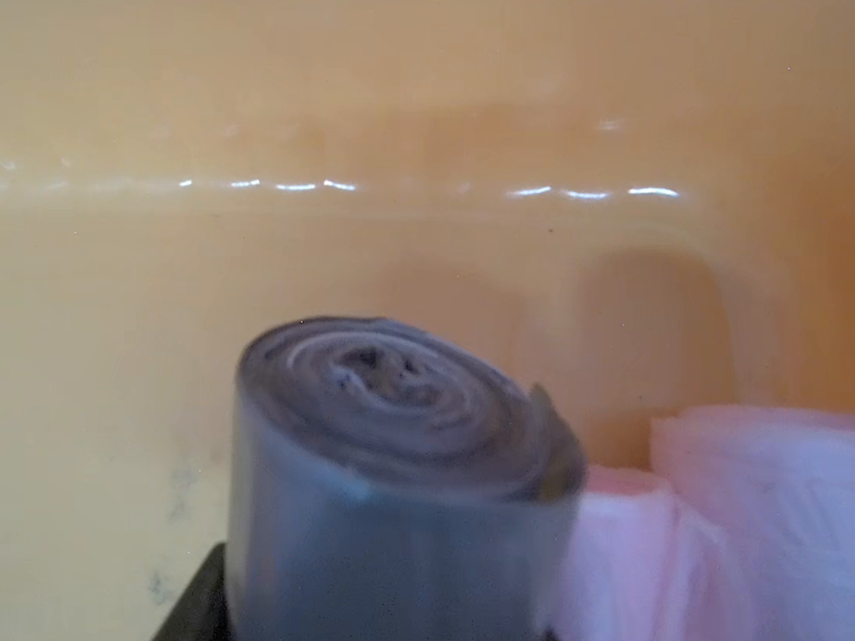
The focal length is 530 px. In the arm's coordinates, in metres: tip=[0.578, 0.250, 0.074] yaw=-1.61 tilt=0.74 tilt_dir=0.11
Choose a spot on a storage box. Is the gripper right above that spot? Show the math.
Storage box: at (31, 49)
Spot straight below the gripper: (378, 523)
Offset right in the picture ≈ -0.078 m
Offset up in the picture ≈ 0.106 m
Picture right, in the arm's axes = (cos(yaw), sin(yaw)) = (cos(-1.61), sin(-1.61)) = (-0.039, -0.999)
Picture up, in the arm's axes = (-sin(yaw), cos(yaw)) = (0.999, -0.039)
Move = offset right * picture right + offset up * picture up = -0.078 * (-0.039, -0.999) + 0.106 * (0.999, -0.039) = (0.109, 0.074) m
Goal = tip + move = (0.578, 0.250) + (0.109, 0.074) = (0.687, 0.324) m
Distance to move = sqrt(0.109^2 + 0.074^2) = 0.132 m
Lined up (within 0.02 m)? 0.132 >= 0.02, so no
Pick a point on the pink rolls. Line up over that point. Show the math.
Pink rolls: at (779, 536)
Spot straight below the gripper: (378, 523)
Offset right in the picture ≈ 0.079 m
Offset up in the picture ≈ 0.007 m (measured parallel to the ground, though from here the point appears below the landing spot)
Picture right, in the arm's axes = (cos(yaw), sin(yaw)) = (cos(-1.61), sin(-1.61)) = (-0.039, -0.999)
Picture up, in the arm's axes = (-sin(yaw), cos(yaw)) = (0.999, -0.039)
Move = offset right * picture right + offset up * picture up = 0.079 * (-0.039, -0.999) + 0.007 * (0.999, -0.039) = (0.004, -0.079) m
Goal = tip + move = (0.578, 0.250) + (0.004, -0.079) = (0.582, 0.171) m
Distance to move = sqrt(0.004^2 + (-0.079)^2) = 0.079 m
Lined up before moving (within 0.02 m)? 0.079 >= 0.02, so no
